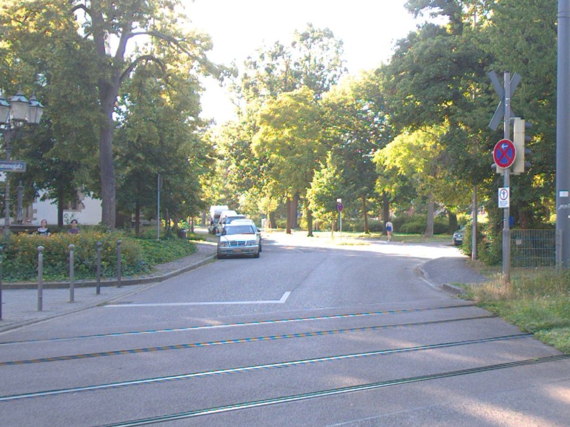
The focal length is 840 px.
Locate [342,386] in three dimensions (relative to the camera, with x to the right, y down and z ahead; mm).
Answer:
(518, 1484, 7536)

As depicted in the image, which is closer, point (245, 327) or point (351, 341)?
point (351, 341)

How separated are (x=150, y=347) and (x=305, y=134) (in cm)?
6682

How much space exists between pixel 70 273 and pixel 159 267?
16.9ft

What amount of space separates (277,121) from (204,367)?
68.1 m

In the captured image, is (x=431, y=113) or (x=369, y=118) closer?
(x=431, y=113)

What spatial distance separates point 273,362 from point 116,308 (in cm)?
686

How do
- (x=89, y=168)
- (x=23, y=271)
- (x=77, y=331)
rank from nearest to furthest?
(x=77, y=331) → (x=23, y=271) → (x=89, y=168)

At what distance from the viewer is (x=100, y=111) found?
33.3m

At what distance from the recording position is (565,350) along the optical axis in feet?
30.7

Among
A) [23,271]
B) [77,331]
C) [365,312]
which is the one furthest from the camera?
[23,271]

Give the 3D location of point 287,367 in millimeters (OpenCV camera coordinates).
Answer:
(26, 1475, 8431)

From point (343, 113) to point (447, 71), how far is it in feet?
170

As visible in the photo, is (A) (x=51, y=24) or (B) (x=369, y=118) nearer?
(A) (x=51, y=24)

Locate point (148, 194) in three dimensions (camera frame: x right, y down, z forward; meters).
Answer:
(-6.05, -0.80, 38.29)

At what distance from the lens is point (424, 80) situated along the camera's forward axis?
24.0m

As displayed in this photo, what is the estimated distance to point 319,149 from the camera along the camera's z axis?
76269 mm

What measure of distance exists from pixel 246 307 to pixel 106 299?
3.79 metres

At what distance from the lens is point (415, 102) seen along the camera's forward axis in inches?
956

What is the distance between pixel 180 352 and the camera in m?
9.51

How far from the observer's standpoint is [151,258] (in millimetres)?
27488

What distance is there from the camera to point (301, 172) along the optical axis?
7505cm

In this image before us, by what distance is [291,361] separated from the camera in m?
8.89
